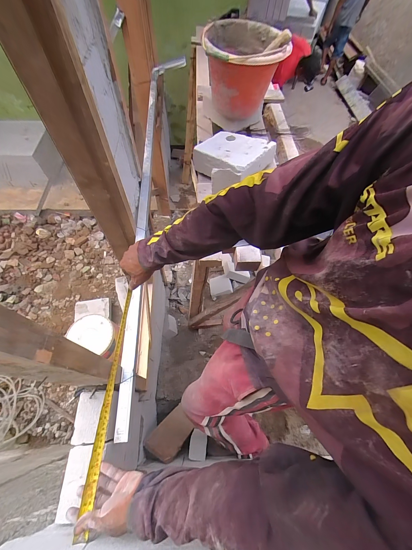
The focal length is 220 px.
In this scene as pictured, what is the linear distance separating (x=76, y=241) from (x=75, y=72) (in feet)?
7.017

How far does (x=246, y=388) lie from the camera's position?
485 millimetres

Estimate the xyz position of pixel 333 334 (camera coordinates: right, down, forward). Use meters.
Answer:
(0.149, 0.069, 0.260)

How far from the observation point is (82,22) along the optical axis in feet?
1.540

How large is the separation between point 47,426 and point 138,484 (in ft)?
4.971

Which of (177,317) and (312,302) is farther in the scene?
(177,317)

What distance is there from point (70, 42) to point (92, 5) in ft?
0.857

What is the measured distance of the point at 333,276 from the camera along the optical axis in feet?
0.785

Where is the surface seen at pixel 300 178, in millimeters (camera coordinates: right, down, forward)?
(114, -117, 267)

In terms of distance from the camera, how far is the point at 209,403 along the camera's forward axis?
0.607 m

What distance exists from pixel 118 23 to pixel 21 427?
7.907ft

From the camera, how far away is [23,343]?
0.791 ft

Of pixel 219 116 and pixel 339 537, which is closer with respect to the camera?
pixel 339 537

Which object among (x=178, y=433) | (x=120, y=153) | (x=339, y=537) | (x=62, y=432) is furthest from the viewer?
(x=62, y=432)

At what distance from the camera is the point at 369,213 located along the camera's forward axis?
8.14 inches

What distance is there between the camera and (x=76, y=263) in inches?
81.35

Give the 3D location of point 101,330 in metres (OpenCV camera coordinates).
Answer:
(-0.629, 0.336, 1.336)

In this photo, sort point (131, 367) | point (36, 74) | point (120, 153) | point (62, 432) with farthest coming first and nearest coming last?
point (62, 432)
point (120, 153)
point (131, 367)
point (36, 74)

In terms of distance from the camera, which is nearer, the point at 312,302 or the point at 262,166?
the point at 312,302

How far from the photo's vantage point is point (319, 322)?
284mm

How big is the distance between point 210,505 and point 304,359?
9.31 inches

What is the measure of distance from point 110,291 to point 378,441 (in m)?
1.954

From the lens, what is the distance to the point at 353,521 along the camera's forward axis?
192mm
